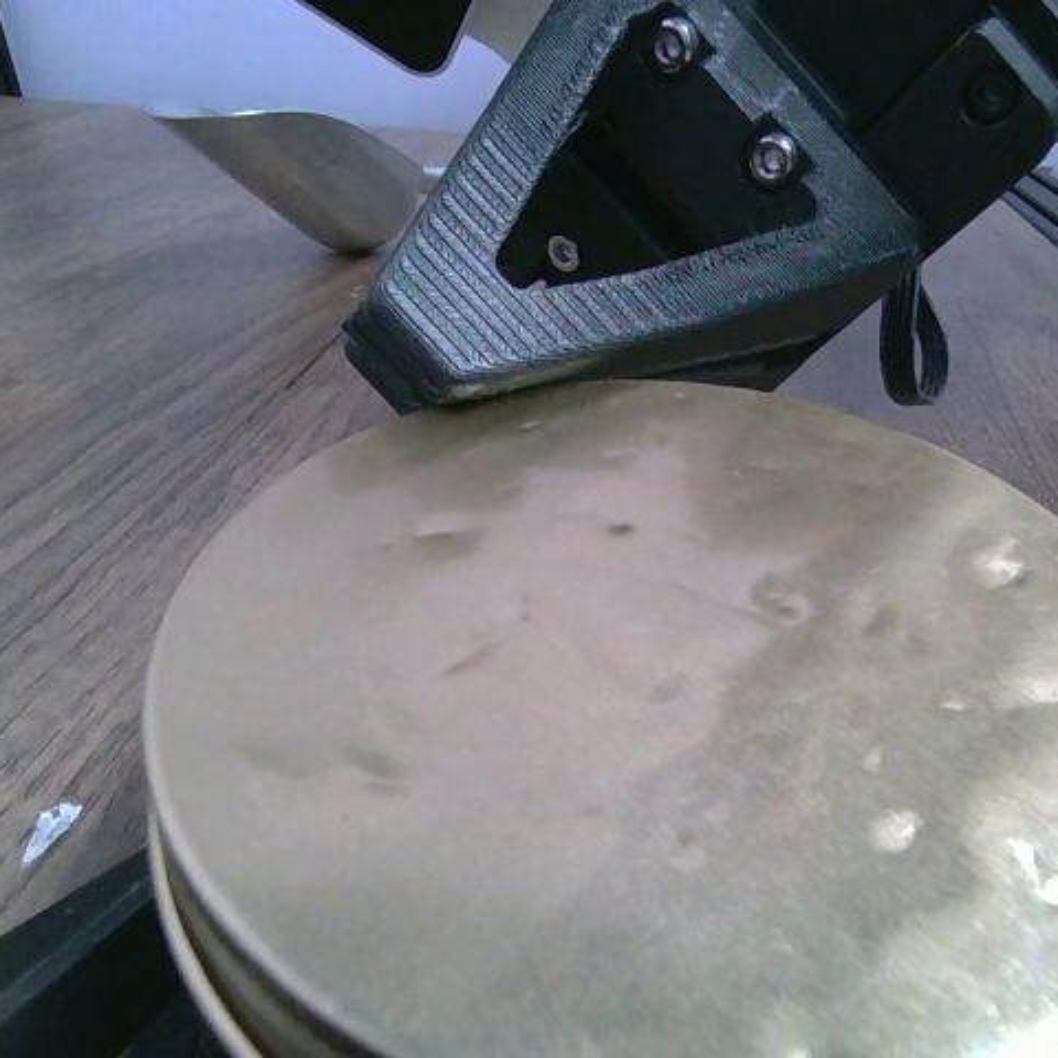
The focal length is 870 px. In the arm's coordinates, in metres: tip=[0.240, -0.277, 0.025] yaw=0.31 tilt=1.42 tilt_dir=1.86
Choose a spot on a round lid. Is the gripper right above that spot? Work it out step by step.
Round lid: at (611, 717)
Going straight down, the gripper lands at: (647, 851)
Offset right in the image ≈ -0.006 m
Offset up in the image ≈ -0.015 m (measured in the arm's xy plane; from this camera angle, the point appears above the landing spot)
Image right, in the arm's axes = (cos(yaw), sin(yaw)) = (cos(0.31), sin(0.31)) = (0.952, 0.305)
Image up, in the arm's axes = (-sin(yaw), cos(yaw)) = (-0.305, 0.952)
Move = offset right · image right + offset up · image up = -0.006 · (0.952, 0.305) + (-0.015) · (-0.305, 0.952) = (-0.001, -0.016) m
Goal = tip + move = (0.240, -0.277) + (-0.001, -0.016) = (0.239, -0.293) m
Length of the move = √((-0.001)² + (-0.016)²) = 0.016 m
Lined up (within 0.02 m)? 0.016 < 0.02, so yes
